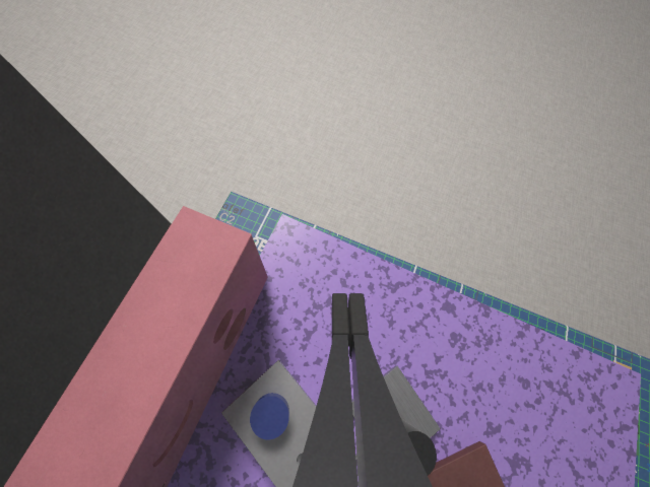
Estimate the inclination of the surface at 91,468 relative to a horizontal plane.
0°

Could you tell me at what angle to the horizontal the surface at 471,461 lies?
0°

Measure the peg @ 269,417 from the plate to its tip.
2 cm

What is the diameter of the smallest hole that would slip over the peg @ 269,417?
3 cm

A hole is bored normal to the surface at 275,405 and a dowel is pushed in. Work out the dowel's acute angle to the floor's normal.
1°

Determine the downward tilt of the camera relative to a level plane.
70°

